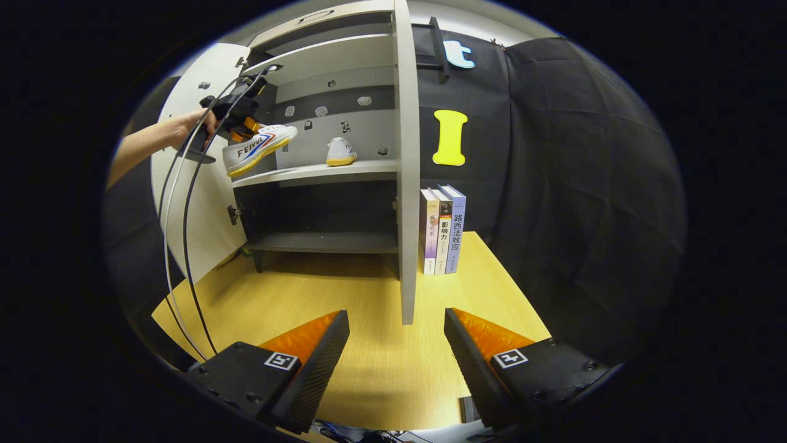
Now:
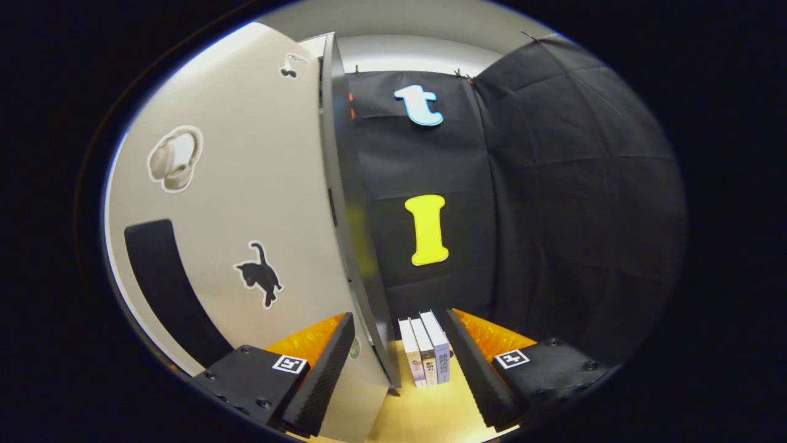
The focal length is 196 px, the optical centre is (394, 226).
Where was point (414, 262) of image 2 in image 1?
[435, 160]
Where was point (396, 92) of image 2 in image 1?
[438, 42]
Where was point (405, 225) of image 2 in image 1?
[432, 128]
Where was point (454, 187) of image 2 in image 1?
[477, 112]
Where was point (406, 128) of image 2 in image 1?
[444, 65]
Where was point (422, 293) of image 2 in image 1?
hidden
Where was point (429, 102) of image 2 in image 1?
[465, 53]
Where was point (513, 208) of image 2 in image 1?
[524, 139]
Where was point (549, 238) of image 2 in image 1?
[552, 165]
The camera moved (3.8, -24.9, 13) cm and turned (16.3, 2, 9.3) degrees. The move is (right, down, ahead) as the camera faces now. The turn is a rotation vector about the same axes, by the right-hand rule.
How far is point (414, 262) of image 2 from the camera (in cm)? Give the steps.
Same point in image 1: (435, 160)
Lens distortion: too large to triangulate
Estimated depth ≈ 69.4 cm
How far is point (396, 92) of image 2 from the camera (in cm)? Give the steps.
Same point in image 1: (438, 42)
Lens distortion: too large to triangulate
Estimated depth ≈ 66.8 cm
